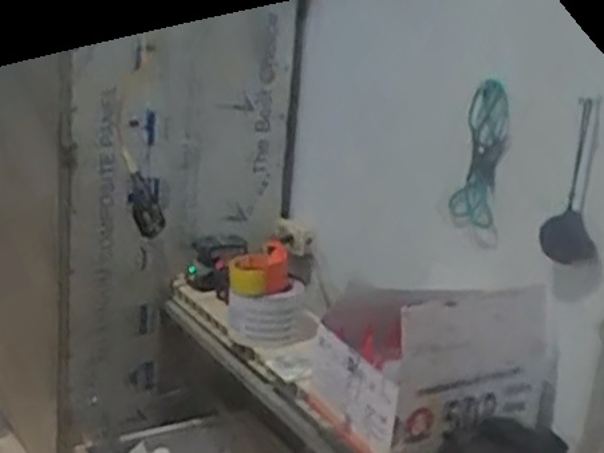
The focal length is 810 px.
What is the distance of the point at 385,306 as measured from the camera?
1.232 meters

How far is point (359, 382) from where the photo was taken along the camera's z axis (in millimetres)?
1153

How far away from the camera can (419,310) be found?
3.374ft

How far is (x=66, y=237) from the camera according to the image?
1537mm

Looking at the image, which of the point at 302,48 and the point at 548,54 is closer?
the point at 548,54

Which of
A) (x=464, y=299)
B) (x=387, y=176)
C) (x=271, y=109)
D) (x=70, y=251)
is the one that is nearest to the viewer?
(x=464, y=299)

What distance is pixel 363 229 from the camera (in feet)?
6.247

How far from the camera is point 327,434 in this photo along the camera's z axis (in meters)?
1.240

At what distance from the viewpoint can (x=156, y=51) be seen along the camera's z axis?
4.856 ft

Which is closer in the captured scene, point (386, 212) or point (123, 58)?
point (123, 58)

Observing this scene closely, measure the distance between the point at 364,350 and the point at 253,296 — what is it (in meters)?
0.334

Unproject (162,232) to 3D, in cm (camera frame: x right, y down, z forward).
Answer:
(-28.7, 1.2, 165.7)

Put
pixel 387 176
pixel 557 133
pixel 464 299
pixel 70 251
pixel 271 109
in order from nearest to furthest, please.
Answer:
1. pixel 464 299
2. pixel 557 133
3. pixel 70 251
4. pixel 271 109
5. pixel 387 176

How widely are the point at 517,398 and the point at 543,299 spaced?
151mm

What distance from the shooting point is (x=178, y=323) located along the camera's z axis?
187.3 centimetres

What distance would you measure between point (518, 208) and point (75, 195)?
0.812 meters

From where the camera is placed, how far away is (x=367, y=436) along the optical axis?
1.149 metres

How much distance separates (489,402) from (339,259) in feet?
2.595

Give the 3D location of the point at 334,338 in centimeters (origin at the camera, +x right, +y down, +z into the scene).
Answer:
(4.7, 16.6, 120.1)

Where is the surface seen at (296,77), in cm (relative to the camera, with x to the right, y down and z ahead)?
(-1.2, -32.3, 175.0)

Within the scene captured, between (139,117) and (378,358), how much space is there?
2.214 feet

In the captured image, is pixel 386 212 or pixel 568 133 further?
pixel 386 212

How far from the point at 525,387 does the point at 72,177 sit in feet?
2.842
